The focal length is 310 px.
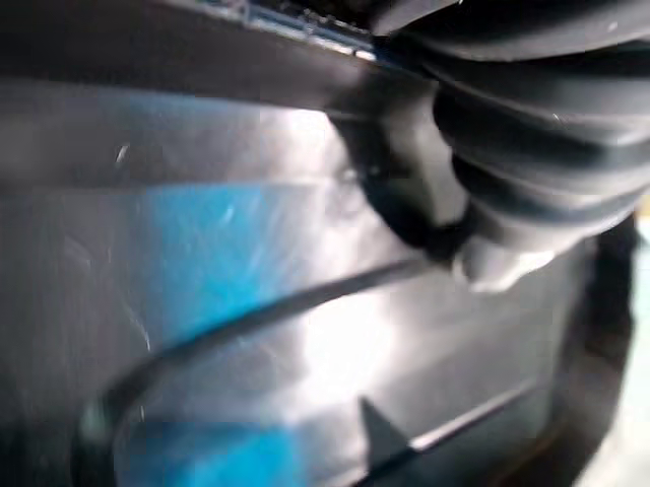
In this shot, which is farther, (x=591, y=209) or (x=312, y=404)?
(x=312, y=404)

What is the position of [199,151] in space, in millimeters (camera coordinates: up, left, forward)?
(22, 31, 69)

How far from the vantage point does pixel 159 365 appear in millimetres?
71

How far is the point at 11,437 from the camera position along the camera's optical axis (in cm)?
5.9

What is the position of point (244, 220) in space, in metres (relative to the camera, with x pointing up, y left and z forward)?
(0.008, 0.023, 0.076)

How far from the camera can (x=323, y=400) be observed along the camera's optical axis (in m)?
0.094

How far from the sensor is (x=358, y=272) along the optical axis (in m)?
0.093

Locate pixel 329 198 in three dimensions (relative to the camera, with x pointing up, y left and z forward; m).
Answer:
(0.015, 0.002, 0.086)

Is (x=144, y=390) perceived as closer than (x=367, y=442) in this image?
Yes

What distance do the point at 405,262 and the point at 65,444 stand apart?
0.315 ft

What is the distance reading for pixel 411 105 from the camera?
0.082 m

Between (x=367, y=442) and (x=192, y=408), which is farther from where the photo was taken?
(x=367, y=442)

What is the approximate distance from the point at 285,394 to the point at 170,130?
0.073 metres

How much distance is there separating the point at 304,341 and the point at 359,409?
33mm

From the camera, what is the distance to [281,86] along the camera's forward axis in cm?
7.0

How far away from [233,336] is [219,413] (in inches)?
0.79

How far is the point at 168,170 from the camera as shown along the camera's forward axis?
0.219ft

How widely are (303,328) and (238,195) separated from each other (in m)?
0.040

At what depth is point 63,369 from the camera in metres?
0.063

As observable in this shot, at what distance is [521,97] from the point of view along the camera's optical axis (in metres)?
0.057

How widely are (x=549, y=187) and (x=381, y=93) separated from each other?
44mm
